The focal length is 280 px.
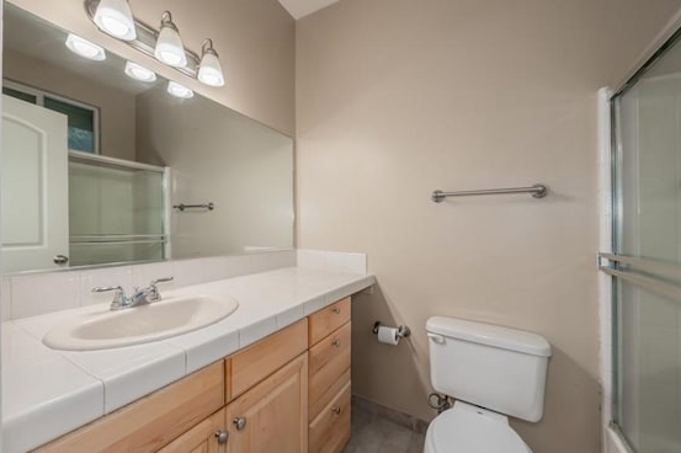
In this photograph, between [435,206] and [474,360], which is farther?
[435,206]

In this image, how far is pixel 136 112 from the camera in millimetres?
1110

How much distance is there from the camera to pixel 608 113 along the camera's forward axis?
1.13 metres

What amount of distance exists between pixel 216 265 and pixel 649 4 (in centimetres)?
208

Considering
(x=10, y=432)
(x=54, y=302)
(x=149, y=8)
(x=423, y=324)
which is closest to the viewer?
(x=10, y=432)

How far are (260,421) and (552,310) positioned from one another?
1.23m

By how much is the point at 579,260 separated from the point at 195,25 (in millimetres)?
1972

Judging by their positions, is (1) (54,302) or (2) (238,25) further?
(2) (238,25)

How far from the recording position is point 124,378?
0.52 metres

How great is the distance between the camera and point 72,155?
3.07 ft

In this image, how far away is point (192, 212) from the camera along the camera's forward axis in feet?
4.26

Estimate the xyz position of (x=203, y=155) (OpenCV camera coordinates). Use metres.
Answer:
(-0.66, -0.34, 1.36)

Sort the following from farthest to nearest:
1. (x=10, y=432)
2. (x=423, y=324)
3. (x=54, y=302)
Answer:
(x=423, y=324)
(x=54, y=302)
(x=10, y=432)

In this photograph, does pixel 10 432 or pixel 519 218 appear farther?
pixel 519 218

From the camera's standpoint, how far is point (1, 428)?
1.12 ft

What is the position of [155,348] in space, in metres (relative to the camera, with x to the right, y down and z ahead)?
(-0.41, 0.27, 0.61)

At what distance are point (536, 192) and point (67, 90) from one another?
70.7 inches

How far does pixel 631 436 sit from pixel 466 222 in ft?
3.24

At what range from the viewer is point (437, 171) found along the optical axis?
1.45 meters

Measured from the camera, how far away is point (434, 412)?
1459 mm

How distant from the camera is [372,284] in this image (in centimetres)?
159

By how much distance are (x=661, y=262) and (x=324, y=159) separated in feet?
5.07

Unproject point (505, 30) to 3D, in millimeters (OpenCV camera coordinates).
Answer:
(758, -901, 1320)
